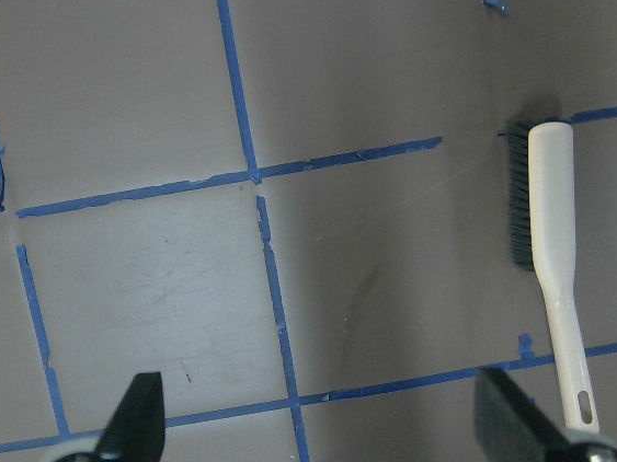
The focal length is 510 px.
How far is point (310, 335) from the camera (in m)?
0.52
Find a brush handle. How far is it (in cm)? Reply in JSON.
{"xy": [571, 362], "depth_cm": 46.8}
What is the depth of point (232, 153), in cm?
49.3
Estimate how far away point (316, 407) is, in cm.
52.6
